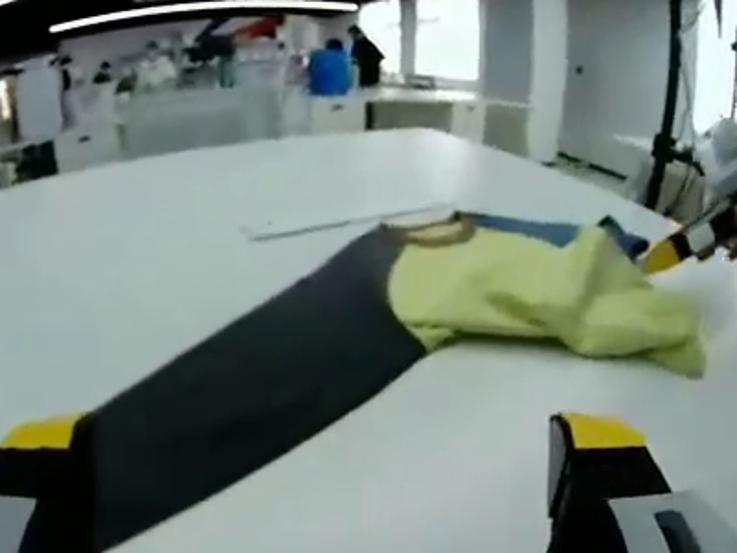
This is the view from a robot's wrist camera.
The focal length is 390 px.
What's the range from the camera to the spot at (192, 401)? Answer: 0.237 meters.
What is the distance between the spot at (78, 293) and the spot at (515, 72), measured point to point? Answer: 4.350 meters.
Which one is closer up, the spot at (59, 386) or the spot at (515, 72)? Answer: The spot at (59, 386).
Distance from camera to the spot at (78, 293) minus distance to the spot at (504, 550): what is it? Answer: 0.182 meters.
